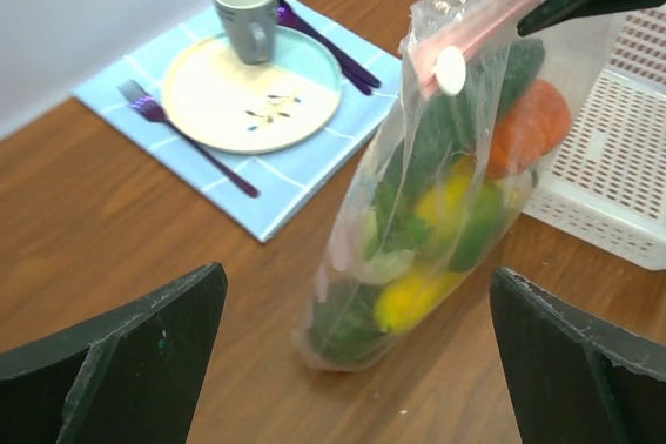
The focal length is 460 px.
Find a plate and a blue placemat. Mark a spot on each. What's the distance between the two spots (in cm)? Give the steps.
Plate: pixel (250, 94), depth ≈ 53.9 cm
Blue placemat: pixel (293, 182), depth ≈ 48.5 cm
Difference across the image ≈ 12.2 cm
Depth difference = 53.9 − 48.5 = 5.4 cm
Straight-line distance = √(difference across the image² + depth difference²) = √(12.2² + 5.4²) = 13.3 cm
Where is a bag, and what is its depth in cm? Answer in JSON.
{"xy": [409, 248], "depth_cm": 26.0}
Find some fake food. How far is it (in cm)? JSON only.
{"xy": [450, 223], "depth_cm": 26.0}
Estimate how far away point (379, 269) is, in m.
0.267
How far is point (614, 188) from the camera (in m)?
0.511
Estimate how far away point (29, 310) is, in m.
0.398
